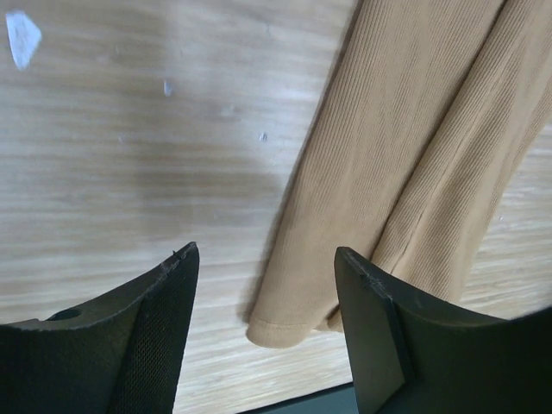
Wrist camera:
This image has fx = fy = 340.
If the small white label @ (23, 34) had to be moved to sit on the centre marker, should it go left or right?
Right
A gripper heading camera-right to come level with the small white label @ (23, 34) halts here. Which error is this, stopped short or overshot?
Overshot
